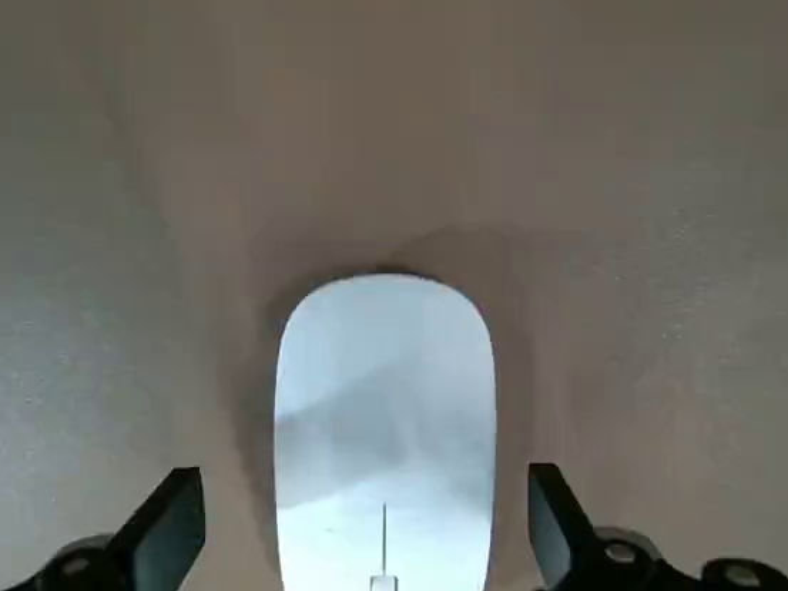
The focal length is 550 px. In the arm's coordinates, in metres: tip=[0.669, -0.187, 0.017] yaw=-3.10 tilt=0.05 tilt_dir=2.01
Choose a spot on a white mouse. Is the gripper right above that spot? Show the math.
White mouse: at (386, 432)
Spot straight below the gripper: (370, 469)
Gap right in the image ≈ 0.005 m
Gap up in the image ≈ 0.017 m
Image right, in the arm's axes = (cos(yaw), sin(yaw)) = (cos(-3.10), sin(-3.10)) = (-0.999, -0.042)
Image up, in the arm's axes = (-sin(yaw), cos(yaw)) = (0.042, -0.999)
Move = gap right · image right + gap up · image up = 0.005 · (-0.999, -0.042) + 0.017 · (0.042, -0.999) = (-0.004, -0.017) m
New position = tip + move = (0.669, -0.187) + (-0.004, -0.017) = (0.665, -0.204) m
Length of the move = √((-0.004)² + (-0.017)²) = 0.017 m
Lined up (within 0.02 m)? 0.017 < 0.02, so yes
